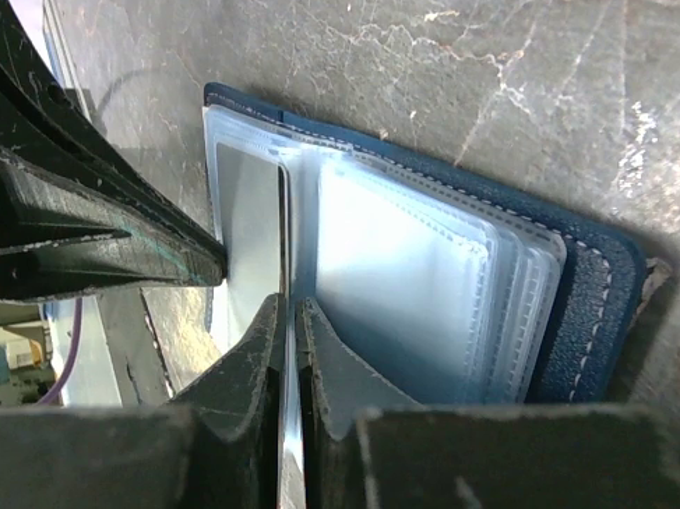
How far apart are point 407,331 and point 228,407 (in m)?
0.050

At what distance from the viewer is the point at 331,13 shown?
0.457 feet

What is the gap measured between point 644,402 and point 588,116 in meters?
0.044

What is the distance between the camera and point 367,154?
12.8 cm

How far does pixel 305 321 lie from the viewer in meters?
0.122

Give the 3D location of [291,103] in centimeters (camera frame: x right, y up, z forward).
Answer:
(-1.5, 4.5, 16.1)

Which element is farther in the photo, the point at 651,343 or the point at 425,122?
the point at 425,122

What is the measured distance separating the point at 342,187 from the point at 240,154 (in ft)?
0.185

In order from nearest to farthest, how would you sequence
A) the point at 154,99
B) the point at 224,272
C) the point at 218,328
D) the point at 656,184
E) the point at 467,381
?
the point at 656,184
the point at 467,381
the point at 224,272
the point at 218,328
the point at 154,99

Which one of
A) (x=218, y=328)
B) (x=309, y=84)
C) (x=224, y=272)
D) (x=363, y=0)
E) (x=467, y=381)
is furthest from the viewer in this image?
(x=218, y=328)

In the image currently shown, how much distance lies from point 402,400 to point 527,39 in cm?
6.3

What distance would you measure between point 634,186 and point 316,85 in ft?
0.295

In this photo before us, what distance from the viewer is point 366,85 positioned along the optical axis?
0.428 ft

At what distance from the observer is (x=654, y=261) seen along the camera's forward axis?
0.081 meters

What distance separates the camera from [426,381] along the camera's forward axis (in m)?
0.114

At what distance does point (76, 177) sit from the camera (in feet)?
0.534

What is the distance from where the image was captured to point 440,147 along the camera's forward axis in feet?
0.371

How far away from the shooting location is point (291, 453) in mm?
183

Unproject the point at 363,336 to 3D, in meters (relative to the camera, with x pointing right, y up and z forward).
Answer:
(0.005, -0.020, 0.132)

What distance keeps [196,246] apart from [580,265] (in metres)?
0.130

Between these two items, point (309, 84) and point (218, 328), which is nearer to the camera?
point (309, 84)

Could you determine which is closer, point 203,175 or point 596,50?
point 596,50

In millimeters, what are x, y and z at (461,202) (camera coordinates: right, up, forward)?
(23, 10, 104)
